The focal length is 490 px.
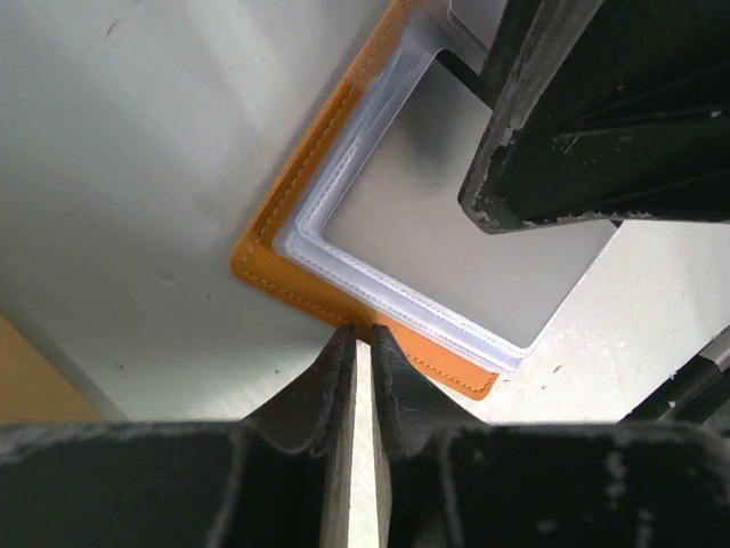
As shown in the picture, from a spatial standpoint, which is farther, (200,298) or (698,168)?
(200,298)

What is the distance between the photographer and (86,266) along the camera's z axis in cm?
11.8

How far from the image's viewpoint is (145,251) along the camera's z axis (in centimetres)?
12.2

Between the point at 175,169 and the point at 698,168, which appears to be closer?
the point at 698,168

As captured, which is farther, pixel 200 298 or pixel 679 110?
pixel 200 298

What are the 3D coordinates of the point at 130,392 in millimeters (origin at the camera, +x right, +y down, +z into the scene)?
(-63, 32, 132)

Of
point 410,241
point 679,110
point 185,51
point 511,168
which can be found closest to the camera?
point 679,110

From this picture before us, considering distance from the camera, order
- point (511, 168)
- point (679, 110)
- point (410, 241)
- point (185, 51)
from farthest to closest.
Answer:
point (410, 241)
point (185, 51)
point (511, 168)
point (679, 110)

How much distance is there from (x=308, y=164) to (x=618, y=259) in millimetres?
132

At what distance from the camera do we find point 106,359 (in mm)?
127

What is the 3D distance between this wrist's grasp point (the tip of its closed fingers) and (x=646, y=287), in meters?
0.130

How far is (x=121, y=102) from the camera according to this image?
110 mm

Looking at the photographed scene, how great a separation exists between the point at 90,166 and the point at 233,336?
0.184ft

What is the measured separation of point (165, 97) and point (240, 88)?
0.017 metres

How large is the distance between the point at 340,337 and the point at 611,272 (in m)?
0.123

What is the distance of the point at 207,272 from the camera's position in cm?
13.0

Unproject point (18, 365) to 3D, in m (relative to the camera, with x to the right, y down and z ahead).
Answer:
(-0.072, 0.019, 0.102)

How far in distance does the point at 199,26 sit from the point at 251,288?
0.065 metres

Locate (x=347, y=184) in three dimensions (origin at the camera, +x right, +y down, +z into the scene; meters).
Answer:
(-0.005, -0.023, 0.129)

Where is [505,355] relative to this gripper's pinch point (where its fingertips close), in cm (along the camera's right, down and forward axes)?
(4.7, 0.9, 1.1)

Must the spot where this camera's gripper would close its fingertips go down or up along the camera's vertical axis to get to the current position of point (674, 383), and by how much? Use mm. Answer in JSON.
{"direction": "down", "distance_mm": 34}

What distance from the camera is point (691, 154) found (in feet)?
0.249

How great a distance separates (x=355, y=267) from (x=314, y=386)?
4.8 centimetres

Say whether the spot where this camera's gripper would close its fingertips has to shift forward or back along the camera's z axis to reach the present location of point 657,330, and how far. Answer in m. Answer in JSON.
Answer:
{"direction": "forward", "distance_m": 0.065}

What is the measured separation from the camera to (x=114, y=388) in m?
0.130

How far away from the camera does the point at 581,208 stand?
0.094 m

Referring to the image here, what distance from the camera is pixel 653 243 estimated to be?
7.69 inches
